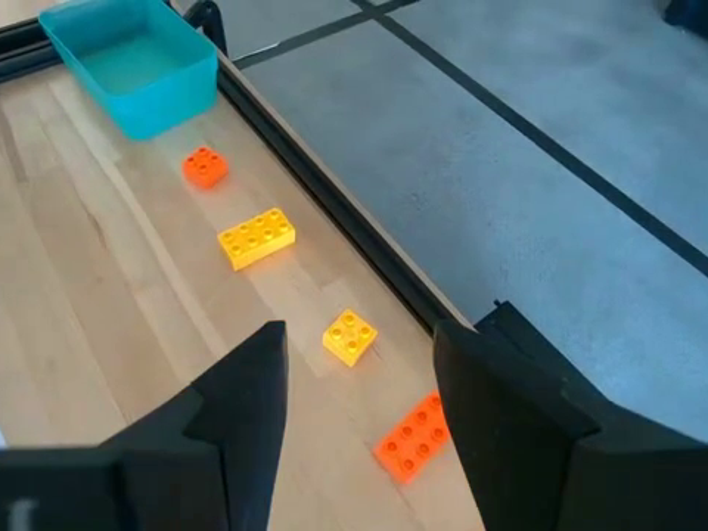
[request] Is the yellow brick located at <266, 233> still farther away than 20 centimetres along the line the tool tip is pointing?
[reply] Yes
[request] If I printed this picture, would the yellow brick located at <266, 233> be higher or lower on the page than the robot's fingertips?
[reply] Higher
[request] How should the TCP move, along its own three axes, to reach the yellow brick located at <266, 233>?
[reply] Left by 6.4 centimetres, down by 7.3 centimetres, forward by 32.9 centimetres
